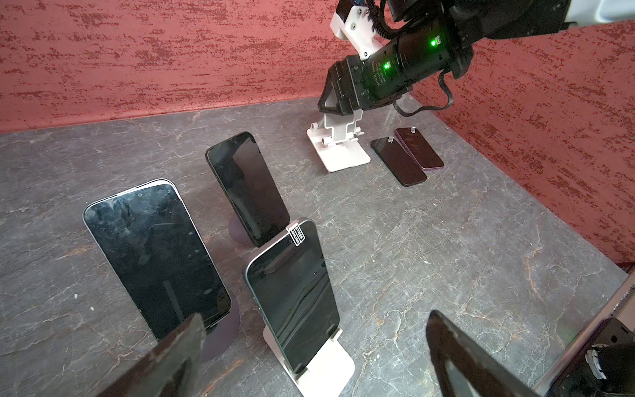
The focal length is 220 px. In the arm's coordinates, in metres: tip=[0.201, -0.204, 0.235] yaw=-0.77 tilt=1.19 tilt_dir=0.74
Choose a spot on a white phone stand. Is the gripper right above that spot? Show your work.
White phone stand: at (327, 374)
Spot straight below the gripper: (288, 372)
Gap right in the picture ≈ 0.050 m
Gap up in the picture ≈ 0.003 m
Picture right, in the arm's axes = (cos(yaw), sin(yaw)) = (cos(-0.77), sin(-0.77)) = (0.718, -0.696)
Picture up, in the arm's axes = (-sin(yaw), cos(yaw)) = (0.696, 0.718)
Move = gap right × picture right + gap up × picture up = 0.050 × (0.718, -0.696) + 0.003 × (0.696, 0.718) = (0.038, -0.033) m
Target = tip + move = (0.201, -0.204) + (0.038, -0.033) = (0.239, -0.237) m
Distance to move = √(0.038² + (-0.033)²) = 0.050 m
Lined up (within 0.02 m)? 0.050 ≥ 0.02, so no
